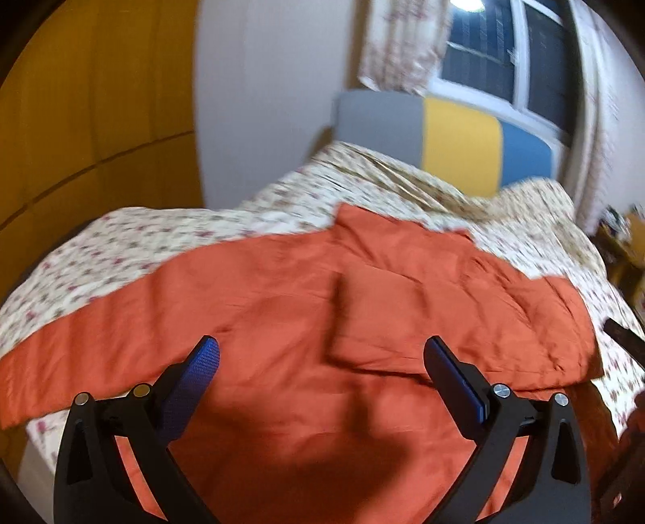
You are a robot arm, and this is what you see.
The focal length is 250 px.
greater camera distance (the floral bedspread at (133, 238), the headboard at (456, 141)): the headboard
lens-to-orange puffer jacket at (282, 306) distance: 0.230 m
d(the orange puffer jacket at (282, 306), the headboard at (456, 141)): 1.008 m
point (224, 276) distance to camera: 0.263 m
